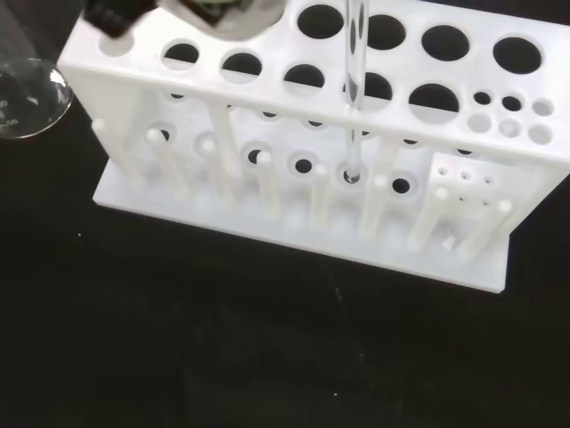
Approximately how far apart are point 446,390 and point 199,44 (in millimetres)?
203

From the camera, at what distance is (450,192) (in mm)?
292

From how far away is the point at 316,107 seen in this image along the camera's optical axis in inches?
9.05

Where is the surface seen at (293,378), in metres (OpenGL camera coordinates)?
(0.003, -0.082, -0.274)

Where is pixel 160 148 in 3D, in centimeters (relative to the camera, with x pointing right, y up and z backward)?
(-6.1, 3.2, -26.0)

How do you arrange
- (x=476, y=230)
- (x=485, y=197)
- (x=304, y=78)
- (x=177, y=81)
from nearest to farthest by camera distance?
(x=177, y=81) < (x=476, y=230) < (x=485, y=197) < (x=304, y=78)

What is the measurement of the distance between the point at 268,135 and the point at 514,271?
15.6 cm

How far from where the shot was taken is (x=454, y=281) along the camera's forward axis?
28.7 centimetres

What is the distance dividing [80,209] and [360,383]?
181 millimetres

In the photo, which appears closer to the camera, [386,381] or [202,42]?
[202,42]

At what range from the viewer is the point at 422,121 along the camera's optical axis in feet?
0.74

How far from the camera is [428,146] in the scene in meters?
0.31

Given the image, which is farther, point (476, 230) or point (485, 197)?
point (485, 197)

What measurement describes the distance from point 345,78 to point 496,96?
0.06 metres

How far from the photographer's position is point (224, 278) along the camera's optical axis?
0.965 ft

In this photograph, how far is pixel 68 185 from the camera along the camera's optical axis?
0.32m

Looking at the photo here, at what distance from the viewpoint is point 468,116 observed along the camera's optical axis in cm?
22.8
